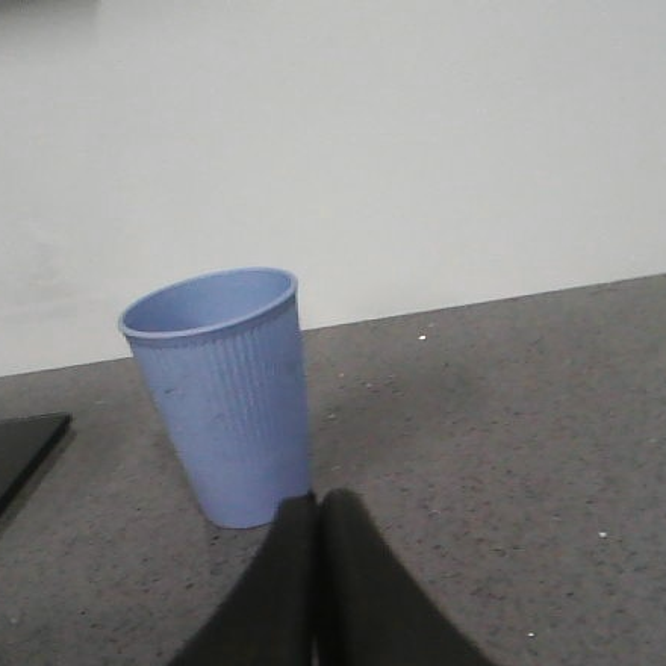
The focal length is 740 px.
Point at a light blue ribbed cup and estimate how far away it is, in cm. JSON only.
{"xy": [214, 339], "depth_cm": 30.0}
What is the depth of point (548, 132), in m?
0.516
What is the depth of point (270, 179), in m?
0.544
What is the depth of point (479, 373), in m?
0.459
